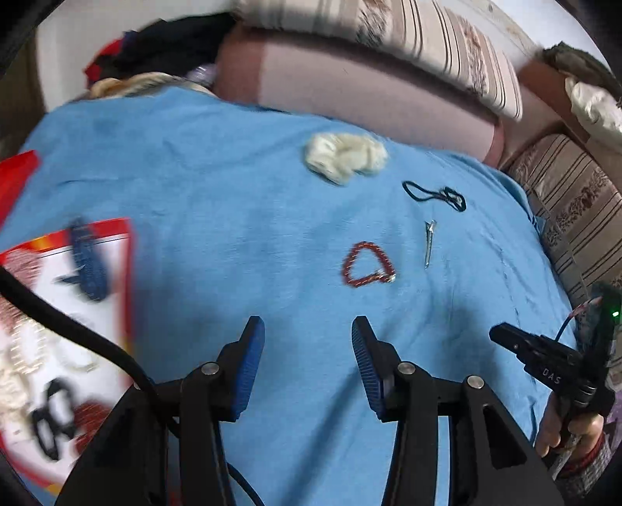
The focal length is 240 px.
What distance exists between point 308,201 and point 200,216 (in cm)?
12.4

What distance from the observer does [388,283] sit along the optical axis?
245 millimetres

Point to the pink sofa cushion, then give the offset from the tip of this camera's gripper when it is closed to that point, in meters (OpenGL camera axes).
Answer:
[350,101], offset (0.087, 0.366, -0.283)

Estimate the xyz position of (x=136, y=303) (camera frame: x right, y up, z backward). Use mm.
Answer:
(-153, -37, -170)

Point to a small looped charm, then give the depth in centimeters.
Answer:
[434,194], 35.6 centimeters

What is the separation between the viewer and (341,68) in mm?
358

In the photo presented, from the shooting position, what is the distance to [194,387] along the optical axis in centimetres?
6.1

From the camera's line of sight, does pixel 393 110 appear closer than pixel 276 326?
No

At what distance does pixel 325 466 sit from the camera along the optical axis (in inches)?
5.39

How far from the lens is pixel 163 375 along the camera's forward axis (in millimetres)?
149

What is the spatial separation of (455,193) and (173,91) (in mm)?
569

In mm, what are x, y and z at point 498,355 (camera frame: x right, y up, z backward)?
(255, -128, -228)

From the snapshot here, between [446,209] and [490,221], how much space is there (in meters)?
0.124

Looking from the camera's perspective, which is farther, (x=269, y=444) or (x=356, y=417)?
(x=356, y=417)

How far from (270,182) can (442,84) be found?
1.583ft

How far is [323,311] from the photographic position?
0.212 meters

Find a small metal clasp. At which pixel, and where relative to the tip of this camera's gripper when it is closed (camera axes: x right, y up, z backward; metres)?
[430, 233], offset (0.171, 0.073, -0.172)

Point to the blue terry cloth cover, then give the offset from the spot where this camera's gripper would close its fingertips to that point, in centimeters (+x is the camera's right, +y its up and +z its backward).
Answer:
(241,202), offset (-7.4, 9.8, -12.0)

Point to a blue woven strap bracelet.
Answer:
(89, 269)

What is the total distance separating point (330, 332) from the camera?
20.3cm

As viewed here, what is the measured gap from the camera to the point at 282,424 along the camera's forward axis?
0.154 m

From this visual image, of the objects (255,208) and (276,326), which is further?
(255,208)
